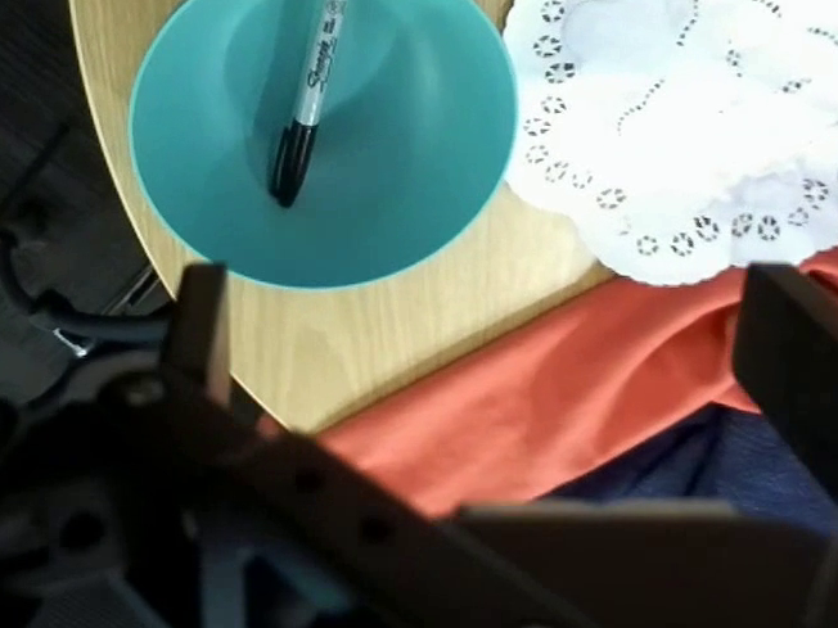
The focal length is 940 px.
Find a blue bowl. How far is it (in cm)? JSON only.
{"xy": [413, 144], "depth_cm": 47.1}
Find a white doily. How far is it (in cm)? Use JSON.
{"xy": [755, 35], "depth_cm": 46.9}
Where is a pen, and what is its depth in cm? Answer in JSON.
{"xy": [292, 157], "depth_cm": 44.5}
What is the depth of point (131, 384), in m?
0.12
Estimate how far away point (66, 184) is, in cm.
133.9
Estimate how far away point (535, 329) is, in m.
0.56
